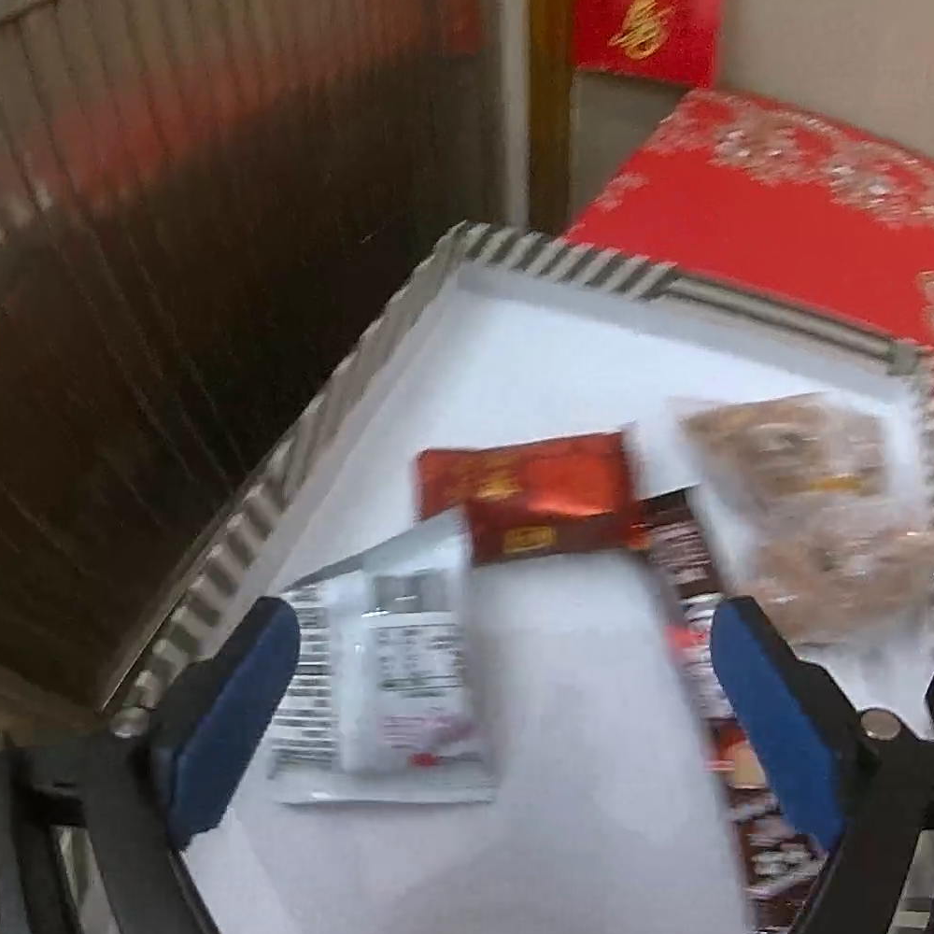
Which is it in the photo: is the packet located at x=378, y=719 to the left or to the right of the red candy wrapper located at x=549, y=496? Left
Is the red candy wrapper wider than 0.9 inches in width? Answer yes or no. Yes
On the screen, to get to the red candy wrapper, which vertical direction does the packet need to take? Up
